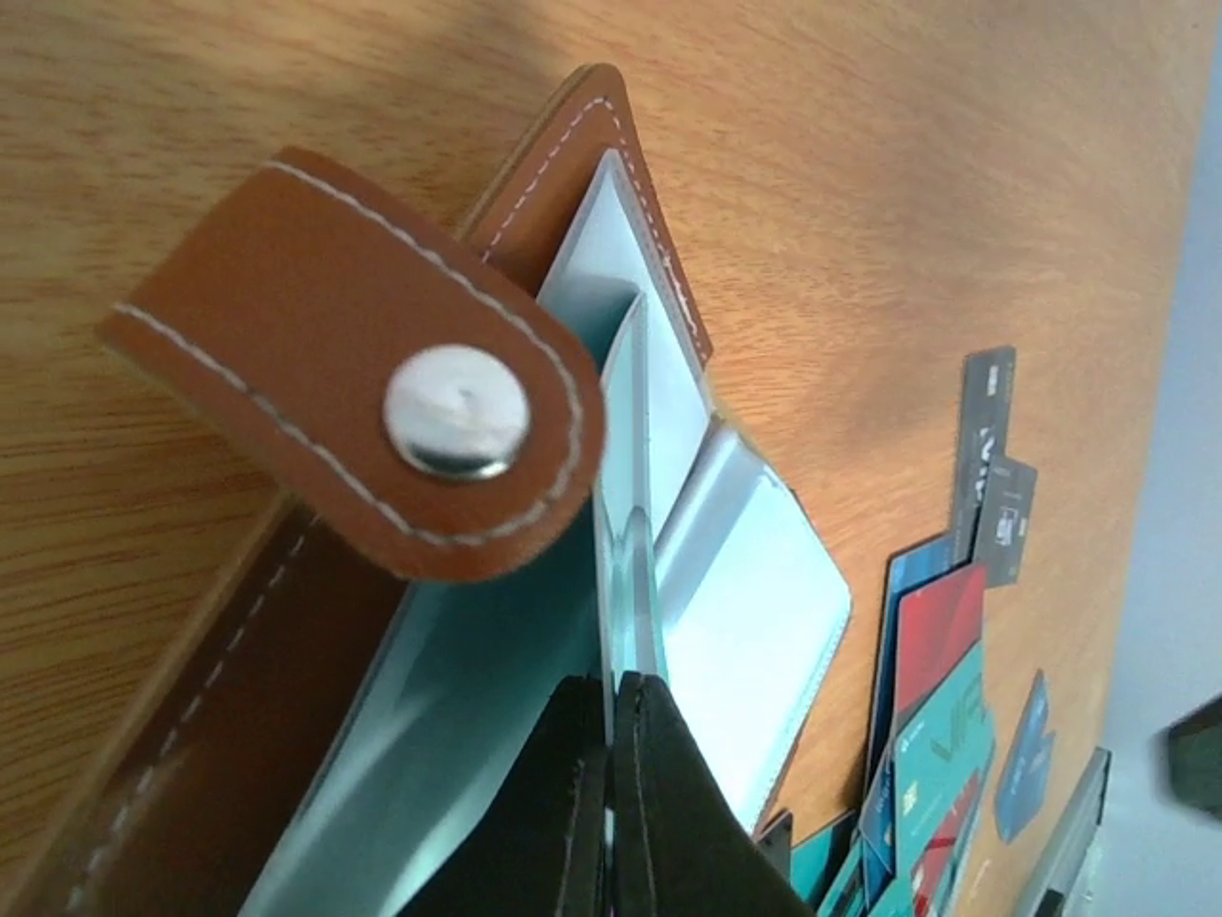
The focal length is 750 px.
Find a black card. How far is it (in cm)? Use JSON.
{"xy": [1012, 478], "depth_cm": 31.4}
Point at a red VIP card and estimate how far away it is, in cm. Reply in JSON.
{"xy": [940, 612], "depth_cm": 25.7}
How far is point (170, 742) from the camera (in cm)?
7.4
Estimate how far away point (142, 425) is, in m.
0.076
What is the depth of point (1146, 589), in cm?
65.5
